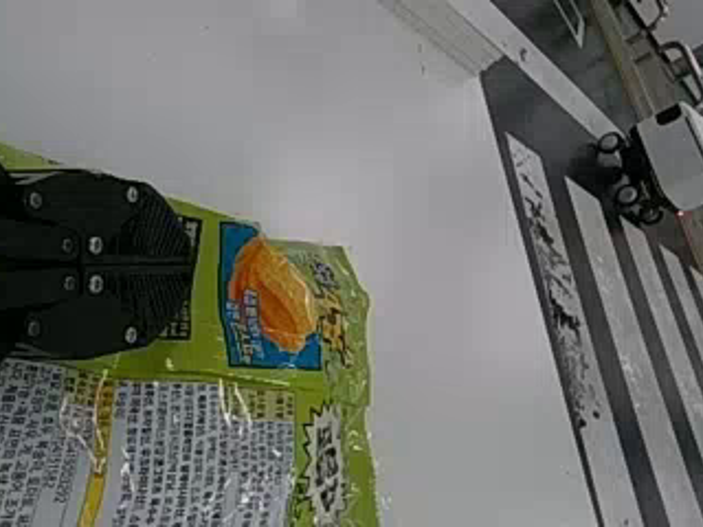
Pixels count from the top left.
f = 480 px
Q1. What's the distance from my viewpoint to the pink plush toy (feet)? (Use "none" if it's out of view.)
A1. none

Q2. what is distance of the surface at (x=330, y=135) to the camera
I need it in feet.
A2. 1.3 feet

